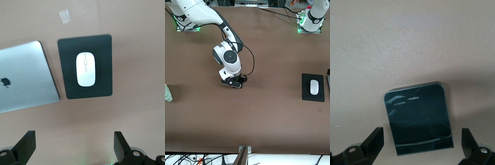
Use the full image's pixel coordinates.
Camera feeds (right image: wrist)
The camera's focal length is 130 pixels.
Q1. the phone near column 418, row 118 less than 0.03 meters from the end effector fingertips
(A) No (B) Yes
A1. (B)

